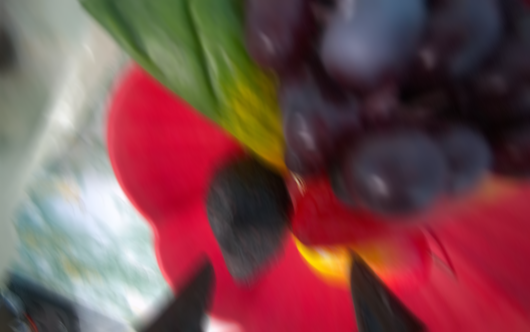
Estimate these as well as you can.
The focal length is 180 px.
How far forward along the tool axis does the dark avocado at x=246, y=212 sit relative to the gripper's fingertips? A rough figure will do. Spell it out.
one centimetre
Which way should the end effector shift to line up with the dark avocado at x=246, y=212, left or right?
left
